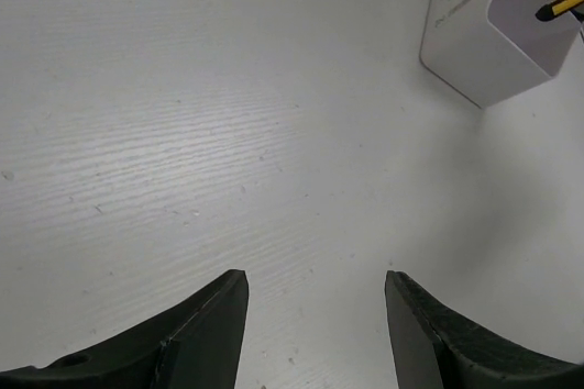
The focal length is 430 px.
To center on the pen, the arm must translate right.
